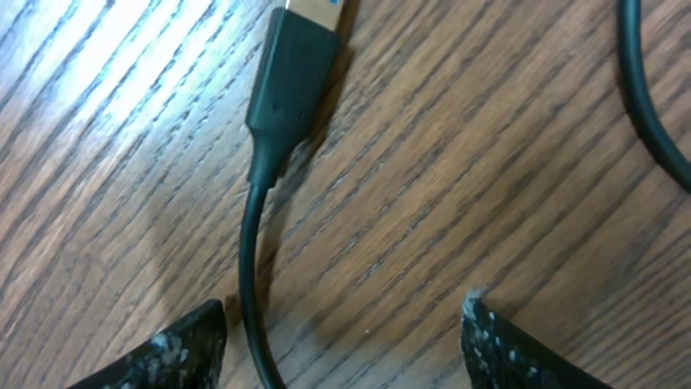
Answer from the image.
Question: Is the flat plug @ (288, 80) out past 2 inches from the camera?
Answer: Yes

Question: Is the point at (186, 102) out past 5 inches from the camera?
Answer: No

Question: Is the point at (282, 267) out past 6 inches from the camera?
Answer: No

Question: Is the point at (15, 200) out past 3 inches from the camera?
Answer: Yes

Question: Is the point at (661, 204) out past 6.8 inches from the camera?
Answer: No

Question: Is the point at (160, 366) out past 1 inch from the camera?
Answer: Yes

